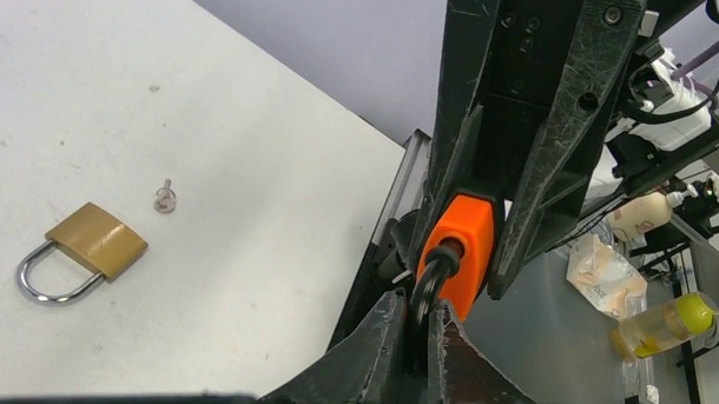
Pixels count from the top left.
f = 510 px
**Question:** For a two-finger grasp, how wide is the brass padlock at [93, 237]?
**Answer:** 6.2 cm

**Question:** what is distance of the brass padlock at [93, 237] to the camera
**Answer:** 46.6 cm

